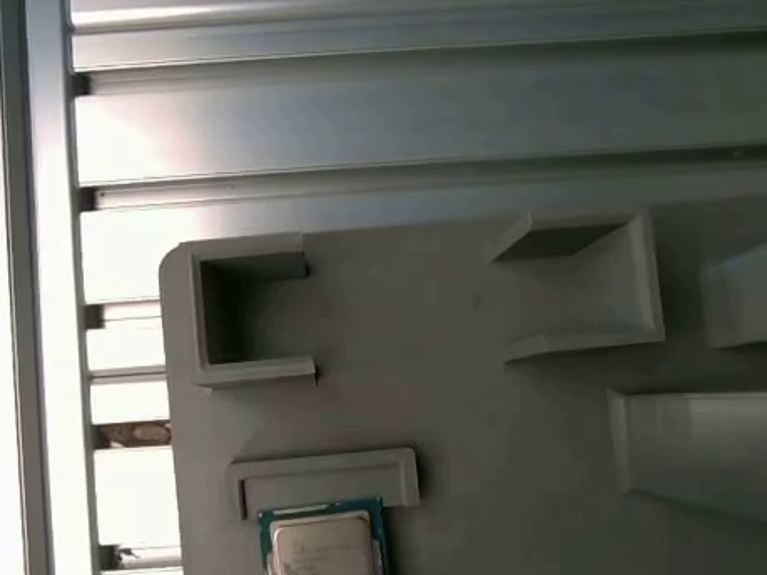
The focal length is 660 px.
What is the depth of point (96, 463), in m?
0.22
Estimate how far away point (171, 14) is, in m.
0.23
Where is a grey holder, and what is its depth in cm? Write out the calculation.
Pixel: (595, 259)
Edges: (566, 216), (583, 350)
Size in the image = √((583 - 566)² + (350 - 216)²) = 135 px
Real size ≈ 3.7 cm
Distance = focal length × real size / size in the image = 660 × 3.7 / 135 = 18.1 cm
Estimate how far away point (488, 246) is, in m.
0.21
